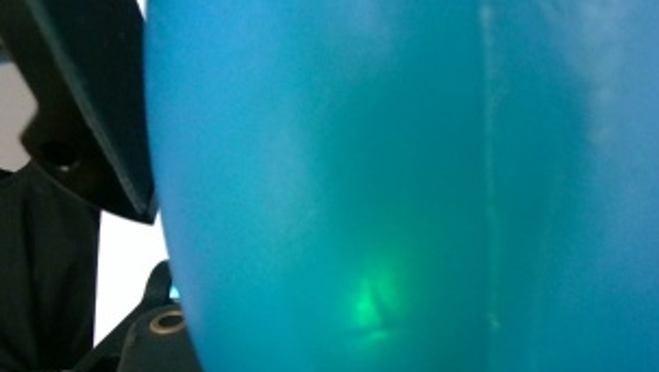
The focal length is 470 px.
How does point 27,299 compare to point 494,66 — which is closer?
point 494,66

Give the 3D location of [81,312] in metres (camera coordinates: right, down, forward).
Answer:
(-0.192, 0.099, 0.375)

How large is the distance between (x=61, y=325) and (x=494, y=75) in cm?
41.3

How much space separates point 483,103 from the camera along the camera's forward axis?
42 millimetres

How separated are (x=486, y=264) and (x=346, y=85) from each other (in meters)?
0.022

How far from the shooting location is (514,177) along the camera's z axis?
0.043 metres

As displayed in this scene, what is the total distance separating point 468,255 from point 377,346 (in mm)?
13

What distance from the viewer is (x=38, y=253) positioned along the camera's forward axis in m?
0.385

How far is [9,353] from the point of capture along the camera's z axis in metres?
0.354

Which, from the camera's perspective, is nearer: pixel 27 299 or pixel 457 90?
pixel 457 90

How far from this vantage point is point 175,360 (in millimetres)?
75

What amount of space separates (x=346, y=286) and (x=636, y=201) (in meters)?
0.030

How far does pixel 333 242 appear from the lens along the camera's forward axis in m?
0.047

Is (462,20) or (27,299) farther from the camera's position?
(27,299)

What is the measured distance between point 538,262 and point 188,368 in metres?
0.055

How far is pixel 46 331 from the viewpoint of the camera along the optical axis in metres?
0.367

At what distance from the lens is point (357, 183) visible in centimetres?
4.5

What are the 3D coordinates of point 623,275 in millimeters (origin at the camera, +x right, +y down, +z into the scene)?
(30, 9, 46)

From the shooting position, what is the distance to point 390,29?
0.042 m

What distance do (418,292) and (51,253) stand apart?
16.19 inches

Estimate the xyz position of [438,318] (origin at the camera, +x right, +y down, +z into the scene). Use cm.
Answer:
(1.1, 1.3, 4.6)
